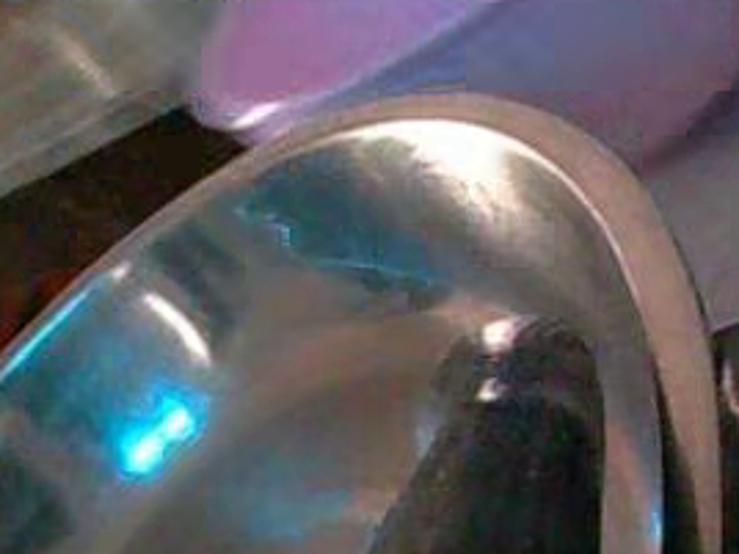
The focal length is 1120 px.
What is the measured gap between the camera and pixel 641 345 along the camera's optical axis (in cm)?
9.2

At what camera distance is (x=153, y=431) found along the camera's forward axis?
0.649 ft

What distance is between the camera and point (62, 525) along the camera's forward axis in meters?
0.20

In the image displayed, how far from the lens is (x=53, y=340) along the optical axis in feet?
0.65

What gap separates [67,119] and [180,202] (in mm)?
447

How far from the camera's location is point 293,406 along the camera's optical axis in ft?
0.61

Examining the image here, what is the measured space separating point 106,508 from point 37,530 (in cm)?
1.2

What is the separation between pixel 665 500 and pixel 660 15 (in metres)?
0.12

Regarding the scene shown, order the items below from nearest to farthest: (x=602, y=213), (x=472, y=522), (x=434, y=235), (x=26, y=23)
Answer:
(x=472, y=522) < (x=602, y=213) < (x=434, y=235) < (x=26, y=23)

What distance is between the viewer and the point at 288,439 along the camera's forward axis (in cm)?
18.6

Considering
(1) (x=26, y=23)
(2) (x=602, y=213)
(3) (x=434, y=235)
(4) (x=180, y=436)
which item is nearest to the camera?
(2) (x=602, y=213)

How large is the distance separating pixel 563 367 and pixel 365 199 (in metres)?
0.09

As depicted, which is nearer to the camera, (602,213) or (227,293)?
(602,213)

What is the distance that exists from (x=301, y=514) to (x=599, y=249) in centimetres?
8.8

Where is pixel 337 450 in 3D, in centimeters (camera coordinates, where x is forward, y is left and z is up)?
(17.9, 0.5, -2.8)

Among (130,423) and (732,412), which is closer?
(732,412)

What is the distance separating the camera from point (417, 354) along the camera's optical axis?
0.562 feet

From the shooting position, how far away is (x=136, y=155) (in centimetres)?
60.5

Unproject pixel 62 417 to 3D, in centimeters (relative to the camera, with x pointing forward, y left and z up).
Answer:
(19.9, 5.1, -2.4)

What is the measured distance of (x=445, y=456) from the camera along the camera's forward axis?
74 millimetres

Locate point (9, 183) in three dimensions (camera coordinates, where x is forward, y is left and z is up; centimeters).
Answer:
(65.6, 19.5, 5.1)
